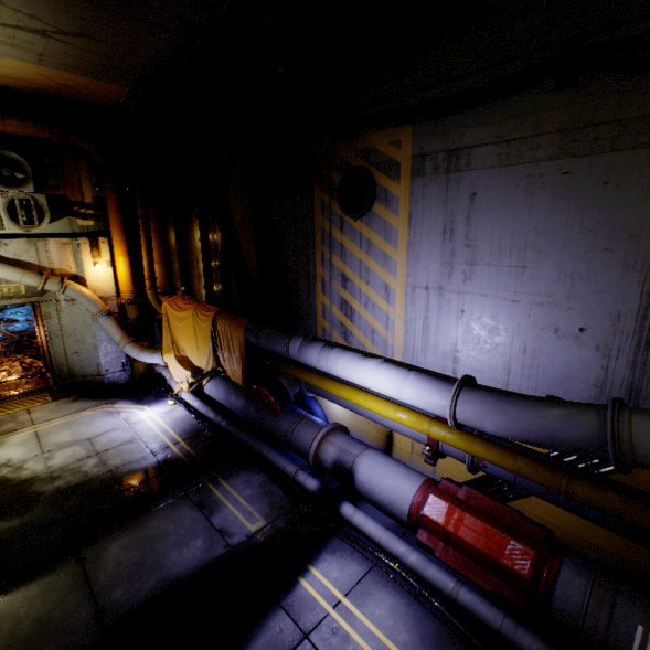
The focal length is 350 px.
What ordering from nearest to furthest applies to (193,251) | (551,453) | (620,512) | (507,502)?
1. (620,512)
2. (551,453)
3. (507,502)
4. (193,251)

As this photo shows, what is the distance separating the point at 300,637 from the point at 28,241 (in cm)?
957

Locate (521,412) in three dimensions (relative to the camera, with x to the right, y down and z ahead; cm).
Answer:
(196, 86, 352)

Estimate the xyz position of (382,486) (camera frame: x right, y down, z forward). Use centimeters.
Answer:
(82, 229, 506)

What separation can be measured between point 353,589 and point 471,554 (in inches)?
57.2

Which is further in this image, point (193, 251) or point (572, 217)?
point (193, 251)

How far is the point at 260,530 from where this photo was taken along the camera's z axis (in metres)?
5.12

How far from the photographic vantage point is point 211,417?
7790 mm

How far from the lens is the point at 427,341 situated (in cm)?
547

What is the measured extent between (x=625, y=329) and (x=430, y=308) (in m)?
2.26

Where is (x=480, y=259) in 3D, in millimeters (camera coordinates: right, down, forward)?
(2063, -866, 4659)

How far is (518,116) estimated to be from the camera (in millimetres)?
4042

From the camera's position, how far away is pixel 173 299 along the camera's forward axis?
9335 mm

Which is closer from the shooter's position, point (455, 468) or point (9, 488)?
point (455, 468)

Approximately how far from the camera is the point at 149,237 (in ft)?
30.0

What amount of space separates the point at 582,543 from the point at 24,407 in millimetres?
11410

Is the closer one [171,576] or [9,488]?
[171,576]

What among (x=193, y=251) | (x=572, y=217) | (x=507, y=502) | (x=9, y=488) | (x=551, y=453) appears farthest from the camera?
(x=193, y=251)

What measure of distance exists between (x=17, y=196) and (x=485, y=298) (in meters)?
9.66

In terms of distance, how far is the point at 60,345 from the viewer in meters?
9.39

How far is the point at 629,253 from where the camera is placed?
3589 mm

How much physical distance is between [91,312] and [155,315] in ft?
5.06

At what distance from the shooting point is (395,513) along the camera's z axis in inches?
192
